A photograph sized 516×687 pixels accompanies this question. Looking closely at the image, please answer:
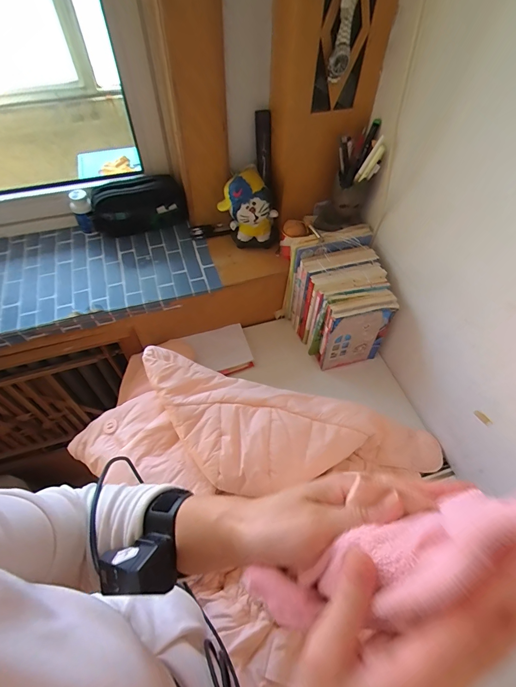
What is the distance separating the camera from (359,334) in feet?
2.697

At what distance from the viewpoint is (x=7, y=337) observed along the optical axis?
72.6cm

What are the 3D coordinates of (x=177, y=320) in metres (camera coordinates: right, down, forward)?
(-0.202, -0.058, 0.889)

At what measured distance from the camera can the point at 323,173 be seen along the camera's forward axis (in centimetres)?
82.1

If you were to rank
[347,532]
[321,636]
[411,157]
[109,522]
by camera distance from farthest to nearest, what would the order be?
[411,157] > [109,522] > [347,532] > [321,636]

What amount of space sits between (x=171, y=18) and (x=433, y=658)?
950 millimetres

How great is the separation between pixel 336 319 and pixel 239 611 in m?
0.549

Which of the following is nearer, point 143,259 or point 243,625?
point 243,625

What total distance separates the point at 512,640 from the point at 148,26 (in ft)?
3.376

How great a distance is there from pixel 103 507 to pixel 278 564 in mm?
185

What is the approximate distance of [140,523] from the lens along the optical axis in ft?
1.022

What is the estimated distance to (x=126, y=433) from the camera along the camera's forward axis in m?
0.701

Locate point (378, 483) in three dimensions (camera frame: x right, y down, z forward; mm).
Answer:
(82, 96, 241)

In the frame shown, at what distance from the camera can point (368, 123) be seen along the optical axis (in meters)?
0.744

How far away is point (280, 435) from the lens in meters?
0.611

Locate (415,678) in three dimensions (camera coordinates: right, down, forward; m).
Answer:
(0.077, 0.165, 0.175)

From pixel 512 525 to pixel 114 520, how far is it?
0.992 ft

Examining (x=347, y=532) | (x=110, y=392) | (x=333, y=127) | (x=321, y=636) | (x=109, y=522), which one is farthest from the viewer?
(x=110, y=392)

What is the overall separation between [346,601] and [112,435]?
1.994 ft

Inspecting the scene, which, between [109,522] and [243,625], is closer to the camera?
[109,522]

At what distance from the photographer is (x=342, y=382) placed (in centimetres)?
90.0

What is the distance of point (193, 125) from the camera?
0.823 meters

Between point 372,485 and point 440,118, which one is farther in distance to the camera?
point 440,118
